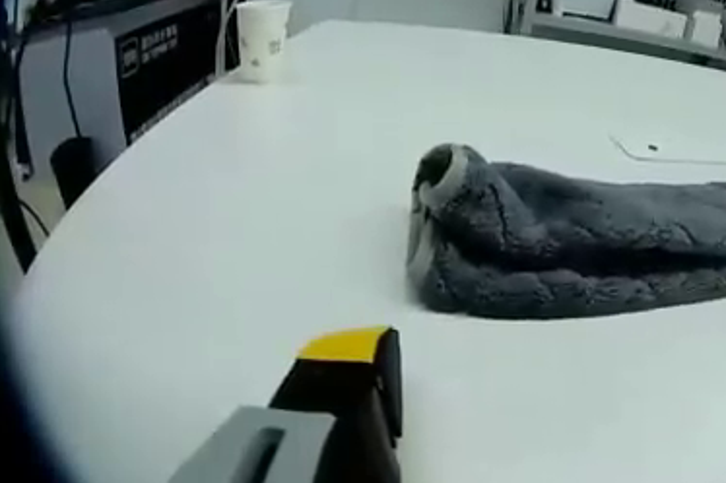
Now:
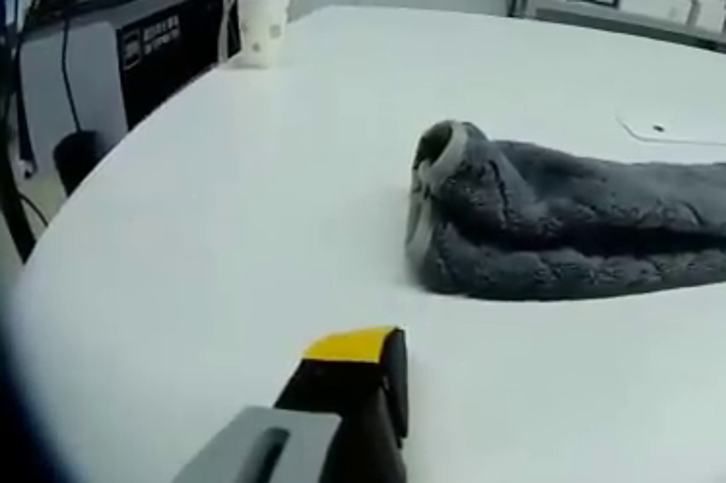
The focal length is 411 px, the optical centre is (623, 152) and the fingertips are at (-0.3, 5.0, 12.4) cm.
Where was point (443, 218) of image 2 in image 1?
[444, 239]
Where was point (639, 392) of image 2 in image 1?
[637, 408]
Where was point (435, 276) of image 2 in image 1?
[435, 295]
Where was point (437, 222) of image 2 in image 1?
[438, 243]
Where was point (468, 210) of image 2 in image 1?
[468, 232]
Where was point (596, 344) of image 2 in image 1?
[594, 361]
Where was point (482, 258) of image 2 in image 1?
[482, 279]
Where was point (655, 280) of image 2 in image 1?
[649, 299]
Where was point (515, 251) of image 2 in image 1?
[514, 272]
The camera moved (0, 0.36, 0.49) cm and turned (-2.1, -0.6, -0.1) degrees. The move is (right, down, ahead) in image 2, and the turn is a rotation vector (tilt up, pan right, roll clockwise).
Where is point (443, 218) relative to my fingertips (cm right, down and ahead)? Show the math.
Match in image 1: (444, 239)
Lens distortion: too large to triangulate
Depth ≈ 15.7 cm
Right of the camera ≈ -7.5 cm
Down from the camera ≈ 2.7 cm
Offset = (right, down, depth) - fingertips = (-7.5, 2.7, 15.7) - (-0.3, 5.0, 12.4) = (-7.2, -2.3, 3.3) cm
Would the fingertips close on that exact spot? no
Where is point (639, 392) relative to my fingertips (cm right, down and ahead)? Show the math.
Match in image 1: (637, 408)
Lens distortion: too large to triangulate
Depth ≈ 13.3 cm
Right of the camera ≈ 0.6 cm
Down from the camera ≈ 8.9 cm
Offset = (right, down, depth) - fingertips = (0.6, 8.9, 13.3) - (-0.3, 5.0, 12.4) = (0.9, 3.9, 0.9) cm
Would the fingertips close on that exact spot? no
